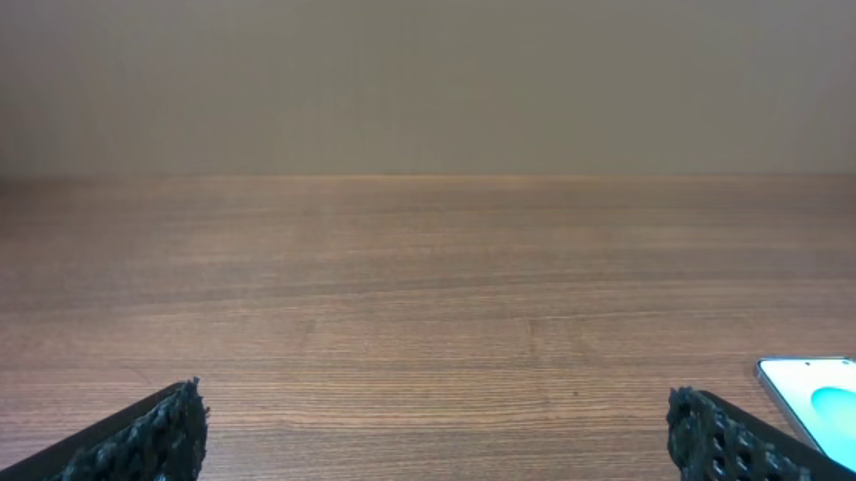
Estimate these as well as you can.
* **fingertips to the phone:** right by 24.2 cm, down by 15.7 cm, forward by 14.9 cm
